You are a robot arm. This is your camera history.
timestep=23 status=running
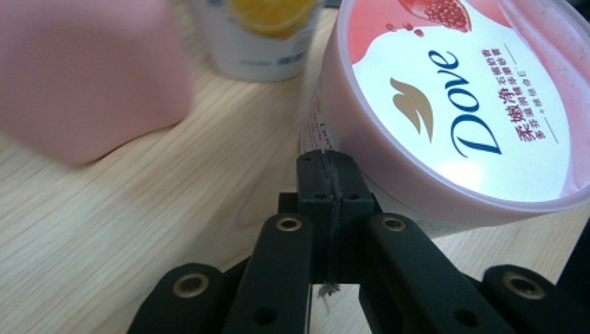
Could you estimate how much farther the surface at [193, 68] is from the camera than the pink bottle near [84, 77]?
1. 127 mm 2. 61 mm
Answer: 2
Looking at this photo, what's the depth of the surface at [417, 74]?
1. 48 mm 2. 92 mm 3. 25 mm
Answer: 2
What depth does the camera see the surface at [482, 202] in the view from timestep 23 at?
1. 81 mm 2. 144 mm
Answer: 1
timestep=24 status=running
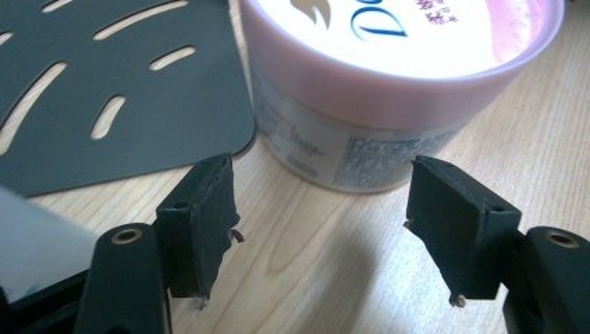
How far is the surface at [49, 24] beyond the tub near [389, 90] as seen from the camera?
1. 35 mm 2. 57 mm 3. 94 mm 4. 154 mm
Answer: 3
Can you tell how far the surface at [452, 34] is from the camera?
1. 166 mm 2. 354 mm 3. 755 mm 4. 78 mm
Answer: 4
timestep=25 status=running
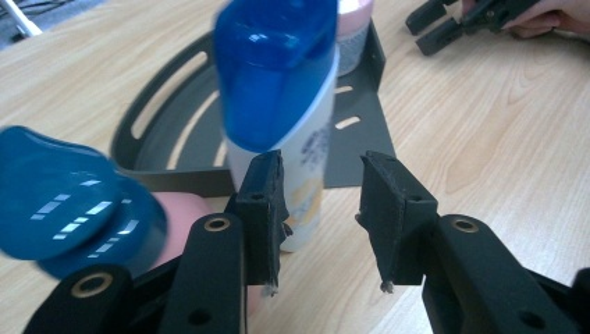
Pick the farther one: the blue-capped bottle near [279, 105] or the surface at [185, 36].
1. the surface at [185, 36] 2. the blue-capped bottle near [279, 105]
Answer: 1
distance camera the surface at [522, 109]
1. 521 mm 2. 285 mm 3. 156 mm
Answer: 2
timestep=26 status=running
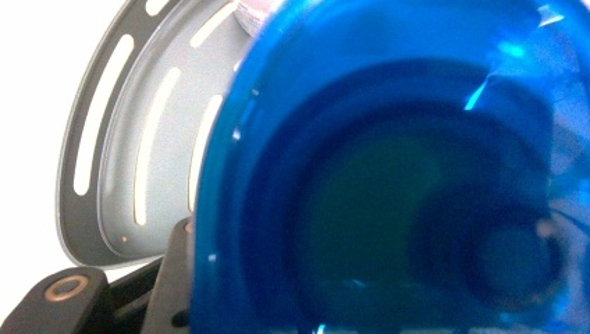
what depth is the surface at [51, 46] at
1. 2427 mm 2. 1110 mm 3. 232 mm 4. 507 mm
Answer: 3
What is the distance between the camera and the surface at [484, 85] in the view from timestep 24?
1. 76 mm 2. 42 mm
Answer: 1
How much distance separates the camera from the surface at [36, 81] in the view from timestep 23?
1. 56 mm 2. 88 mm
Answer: 2
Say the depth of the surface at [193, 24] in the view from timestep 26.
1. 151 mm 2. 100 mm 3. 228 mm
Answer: 3
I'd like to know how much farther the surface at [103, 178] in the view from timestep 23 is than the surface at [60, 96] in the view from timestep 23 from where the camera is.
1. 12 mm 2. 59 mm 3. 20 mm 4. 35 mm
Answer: 4
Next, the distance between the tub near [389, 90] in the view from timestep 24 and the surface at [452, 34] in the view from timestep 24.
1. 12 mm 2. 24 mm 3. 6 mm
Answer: 2
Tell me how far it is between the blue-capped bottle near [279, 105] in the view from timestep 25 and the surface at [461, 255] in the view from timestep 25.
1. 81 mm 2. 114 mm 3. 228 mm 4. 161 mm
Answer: 1
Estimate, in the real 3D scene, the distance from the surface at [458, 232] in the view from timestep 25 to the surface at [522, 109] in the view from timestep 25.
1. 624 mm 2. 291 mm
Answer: 2
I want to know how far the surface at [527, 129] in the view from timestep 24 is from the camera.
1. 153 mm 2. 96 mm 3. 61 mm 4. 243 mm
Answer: 1
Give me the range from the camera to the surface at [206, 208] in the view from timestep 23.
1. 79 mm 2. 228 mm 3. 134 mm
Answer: 3
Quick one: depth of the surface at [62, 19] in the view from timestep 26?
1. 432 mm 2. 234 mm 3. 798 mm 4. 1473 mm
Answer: 2
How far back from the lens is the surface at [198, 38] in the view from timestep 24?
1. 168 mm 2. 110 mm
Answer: 1
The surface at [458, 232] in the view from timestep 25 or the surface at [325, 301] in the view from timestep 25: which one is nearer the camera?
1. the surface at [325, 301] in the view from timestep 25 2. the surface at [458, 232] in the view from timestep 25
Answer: 2
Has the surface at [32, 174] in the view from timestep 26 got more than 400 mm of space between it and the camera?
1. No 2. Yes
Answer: 1
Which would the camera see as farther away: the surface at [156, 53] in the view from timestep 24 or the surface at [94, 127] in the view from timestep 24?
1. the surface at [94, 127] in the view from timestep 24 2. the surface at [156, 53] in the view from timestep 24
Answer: 2
